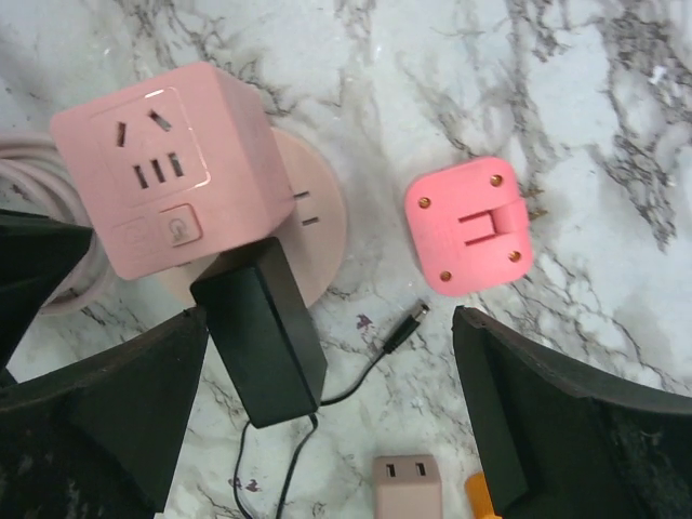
Which side of the image would the pink cube socket move toward on its way to the small tan adapter seen at [408, 483], the left or the right?
Right

Is the small tan adapter seen at [408, 483] on the right-hand or left-hand side of the black plug in this picture?
Right

If the robot picked up the black plug, which horizontal direction would it need to carry it to reach the red adapter seen at [467, 222]?
Right

Should the small tan adapter seen at [408, 483] go down or up in the frame in order to reach the black plug?
Up

Would a robot that picked up the pink cube socket and carried it to the small tan adapter seen at [408, 483] need to move it farther from the camera or closer to the camera?
Farther

Looking at this image, if the gripper moves 16 centimetres forward, will the fingertips stop short of the red adapter seen at [467, 222]? Reply YES or NO.
NO

